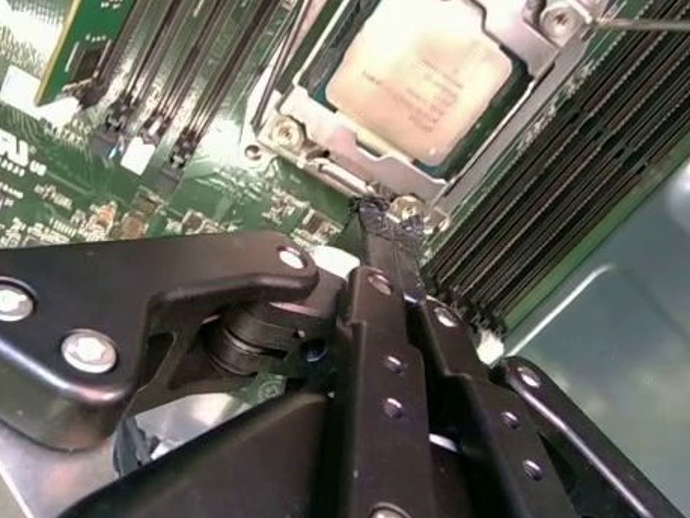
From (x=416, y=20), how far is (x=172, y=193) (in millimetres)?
93

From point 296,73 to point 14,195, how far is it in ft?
0.335

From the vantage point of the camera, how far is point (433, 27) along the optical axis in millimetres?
167

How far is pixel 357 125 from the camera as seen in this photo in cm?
18.0

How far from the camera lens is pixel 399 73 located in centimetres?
17.2

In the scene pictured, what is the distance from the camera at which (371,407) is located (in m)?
0.080

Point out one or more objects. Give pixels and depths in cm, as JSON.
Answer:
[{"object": "green circuit board", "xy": [15, 154], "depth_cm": 18.7}, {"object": "cpu cover", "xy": [330, 167], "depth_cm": 18.8}]

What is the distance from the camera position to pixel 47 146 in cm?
18.6

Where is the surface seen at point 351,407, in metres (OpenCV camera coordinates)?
(0.001, 0.020, 0.078)

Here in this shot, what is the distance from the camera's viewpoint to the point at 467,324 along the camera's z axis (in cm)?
21.0

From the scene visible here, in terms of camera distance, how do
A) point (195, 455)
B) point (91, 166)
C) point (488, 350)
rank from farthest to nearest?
point (488, 350) > point (91, 166) > point (195, 455)

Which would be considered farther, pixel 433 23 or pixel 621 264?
pixel 621 264

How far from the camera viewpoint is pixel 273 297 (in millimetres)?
109

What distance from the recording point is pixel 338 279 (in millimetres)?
130

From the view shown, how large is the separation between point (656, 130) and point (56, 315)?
0.607 ft

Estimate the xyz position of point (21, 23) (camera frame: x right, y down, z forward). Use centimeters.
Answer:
(-9.1, -6.7, 16.8)

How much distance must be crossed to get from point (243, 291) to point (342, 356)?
0.067 ft

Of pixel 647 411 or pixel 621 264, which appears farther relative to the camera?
pixel 621 264
